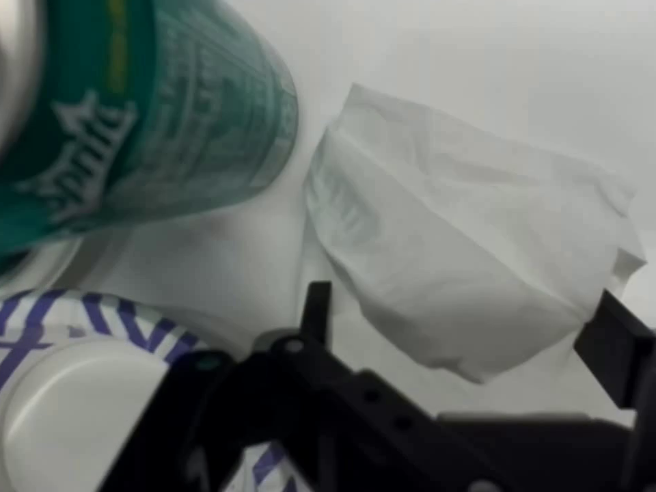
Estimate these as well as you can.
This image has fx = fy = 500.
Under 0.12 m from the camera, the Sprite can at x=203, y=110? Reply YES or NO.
YES

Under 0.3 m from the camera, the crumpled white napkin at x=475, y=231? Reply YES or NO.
YES

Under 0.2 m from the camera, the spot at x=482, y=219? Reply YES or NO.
YES

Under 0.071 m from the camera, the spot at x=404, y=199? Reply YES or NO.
NO

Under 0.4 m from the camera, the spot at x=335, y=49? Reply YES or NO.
YES

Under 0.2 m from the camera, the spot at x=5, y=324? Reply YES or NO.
YES

